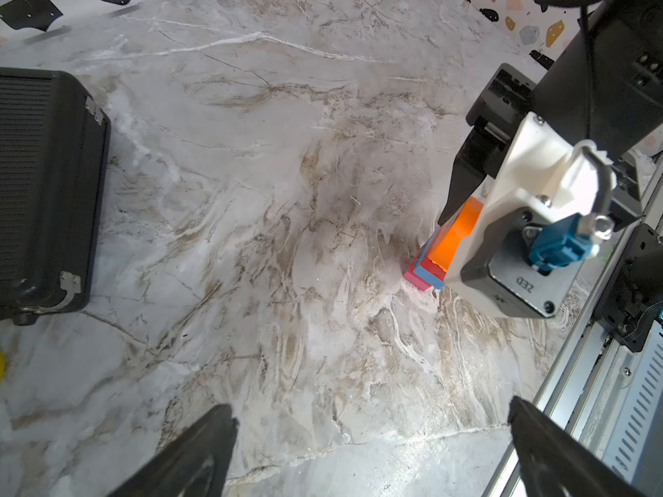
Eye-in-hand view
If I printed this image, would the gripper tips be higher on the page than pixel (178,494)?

Yes.

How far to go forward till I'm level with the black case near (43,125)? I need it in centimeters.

20.2 centimeters.

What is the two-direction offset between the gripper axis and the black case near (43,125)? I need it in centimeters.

Left by 28.4 centimeters, up by 7.5 centimeters.

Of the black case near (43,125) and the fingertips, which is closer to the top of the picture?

The black case near (43,125).

